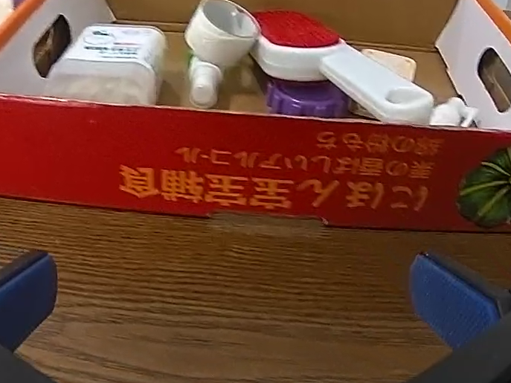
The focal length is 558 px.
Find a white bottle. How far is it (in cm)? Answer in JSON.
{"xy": [108, 60], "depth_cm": 32.8}
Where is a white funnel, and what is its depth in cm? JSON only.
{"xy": [218, 27], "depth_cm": 38.1}
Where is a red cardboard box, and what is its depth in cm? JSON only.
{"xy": [276, 175], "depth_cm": 26.2}
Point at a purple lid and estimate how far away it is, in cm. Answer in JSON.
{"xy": [301, 96], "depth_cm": 35.3}
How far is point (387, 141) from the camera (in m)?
0.246
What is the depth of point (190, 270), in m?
0.257
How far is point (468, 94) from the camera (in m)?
0.382
